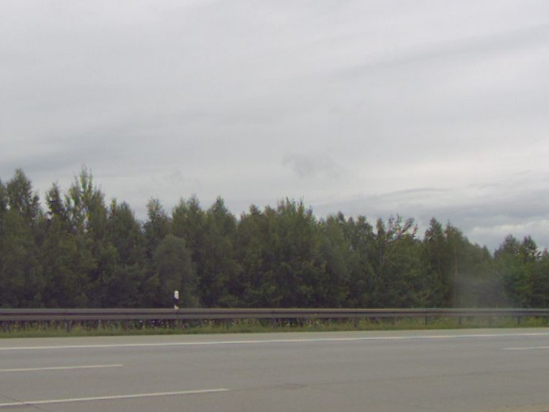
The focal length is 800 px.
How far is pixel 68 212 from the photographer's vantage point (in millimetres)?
68194

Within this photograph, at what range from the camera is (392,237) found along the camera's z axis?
81.4m

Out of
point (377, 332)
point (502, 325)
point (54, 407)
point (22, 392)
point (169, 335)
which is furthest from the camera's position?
point (502, 325)

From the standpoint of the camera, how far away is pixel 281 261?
72357 millimetres

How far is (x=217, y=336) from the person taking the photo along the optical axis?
70.1 feet

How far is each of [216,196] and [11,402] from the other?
64.8m

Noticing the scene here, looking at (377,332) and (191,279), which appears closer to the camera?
(377,332)

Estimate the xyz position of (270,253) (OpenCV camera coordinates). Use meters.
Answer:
(-0.51, 4.01, 72.32)

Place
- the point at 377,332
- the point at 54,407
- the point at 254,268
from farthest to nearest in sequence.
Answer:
1. the point at 254,268
2. the point at 377,332
3. the point at 54,407

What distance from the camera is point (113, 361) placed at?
14936mm

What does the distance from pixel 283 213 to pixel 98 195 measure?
1732 cm

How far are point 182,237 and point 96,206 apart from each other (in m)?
7.80

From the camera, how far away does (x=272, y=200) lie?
248 feet

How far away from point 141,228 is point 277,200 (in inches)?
552

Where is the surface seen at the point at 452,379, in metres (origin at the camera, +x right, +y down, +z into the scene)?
(2.98, 2.88, 14.50)

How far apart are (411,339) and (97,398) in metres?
14.3

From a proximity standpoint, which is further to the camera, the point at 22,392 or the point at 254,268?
the point at 254,268

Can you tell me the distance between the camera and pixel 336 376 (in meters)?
14.1

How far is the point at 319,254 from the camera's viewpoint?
74.8m

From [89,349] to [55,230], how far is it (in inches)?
1869

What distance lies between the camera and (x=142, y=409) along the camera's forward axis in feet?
32.3

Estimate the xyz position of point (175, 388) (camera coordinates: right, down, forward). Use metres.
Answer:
(-1.44, 2.58, 11.63)

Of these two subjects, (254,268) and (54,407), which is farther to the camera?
(254,268)
